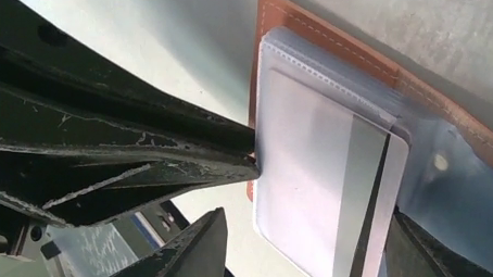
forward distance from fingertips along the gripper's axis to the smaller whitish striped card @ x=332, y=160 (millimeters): 13
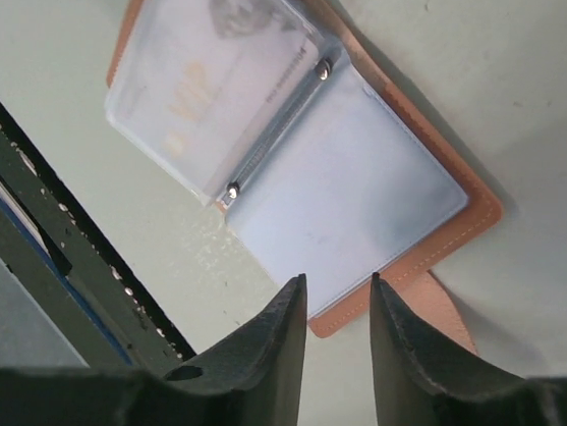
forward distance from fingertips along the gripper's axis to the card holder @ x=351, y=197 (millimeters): 33
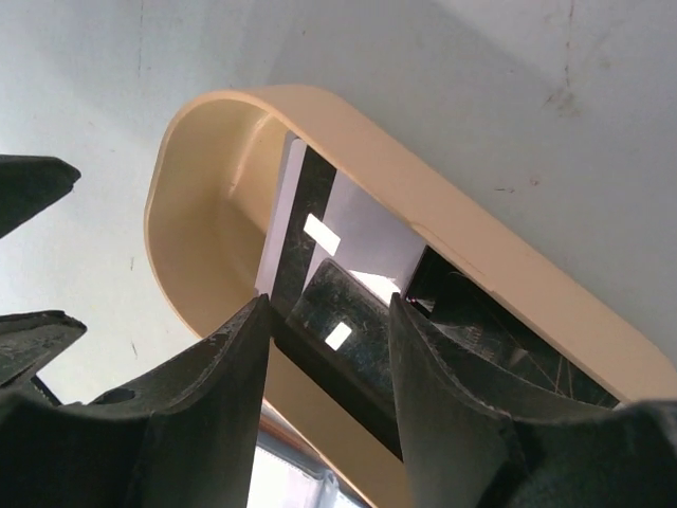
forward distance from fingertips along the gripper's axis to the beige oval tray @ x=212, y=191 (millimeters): 62
